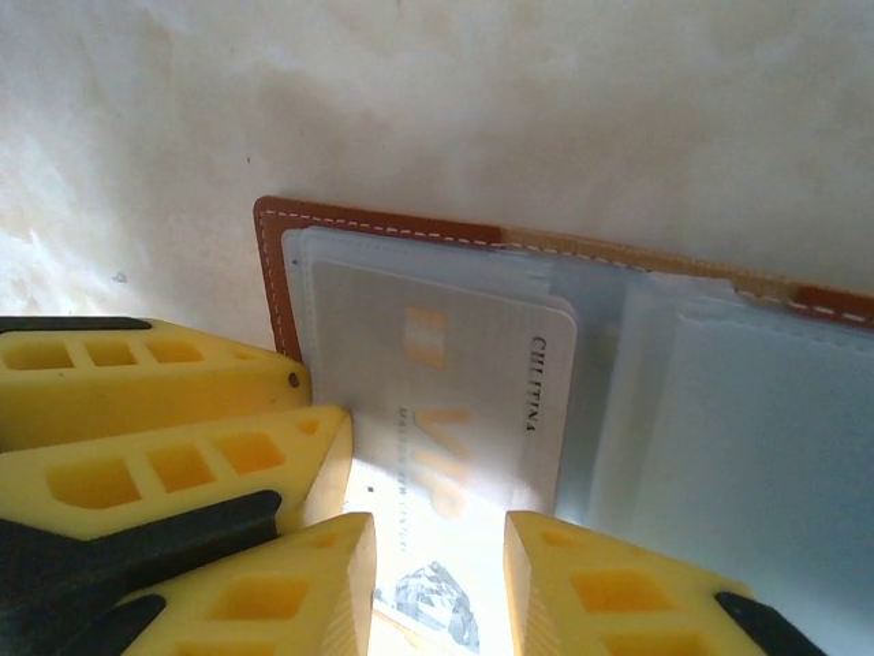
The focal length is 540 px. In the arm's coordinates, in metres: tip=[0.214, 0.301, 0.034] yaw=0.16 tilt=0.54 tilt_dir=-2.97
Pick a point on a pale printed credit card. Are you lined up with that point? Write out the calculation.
Pale printed credit card: at (451, 376)
Spot straight below the gripper: (487, 475)
Offset right in the image ≈ -0.009 m
Offset up in the image ≈ 0.020 m
Image right, in the arm's axes = (cos(yaw), sin(yaw)) = (cos(0.16), sin(0.16)) = (0.987, 0.159)
Image up, in the arm's axes = (-sin(yaw), cos(yaw)) = (-0.159, 0.987)
Move = offset right × image right + offset up × image up = -0.009 × (0.987, 0.159) + 0.020 × (-0.159, 0.987) = (-0.012, 0.018) m
Goal = tip + move = (0.214, 0.301) + (-0.012, 0.018) = (0.202, 0.319) m
Length of the move = √((-0.012)² + 0.018²) = 0.022 m
Lined up (within 0.02 m)? 0.022 ≥ 0.02, so no
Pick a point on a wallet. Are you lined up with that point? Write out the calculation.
Wallet: at (672, 403)
Spot straight below the gripper: (487, 475)
Offset right in the image ≈ 0.030 m
Offset up in the image ≈ 0.024 m
Image right, in the arm's axes = (cos(yaw), sin(yaw)) = (cos(0.16), sin(0.16)) = (0.987, 0.159)
Image up, in the arm's axes = (-sin(yaw), cos(yaw)) = (-0.159, 0.987)
Move = offset right × image right + offset up × image up = 0.030 × (0.987, 0.159) + 0.024 × (-0.159, 0.987) = (0.026, 0.028) m
Goal = tip + move = (0.214, 0.301) + (0.026, 0.028) = (0.240, 0.329) m
Length of the move = √(0.026² + 0.028²) = 0.038 m
Lined up (within 0.02 m)? 0.038 ≥ 0.02, so no
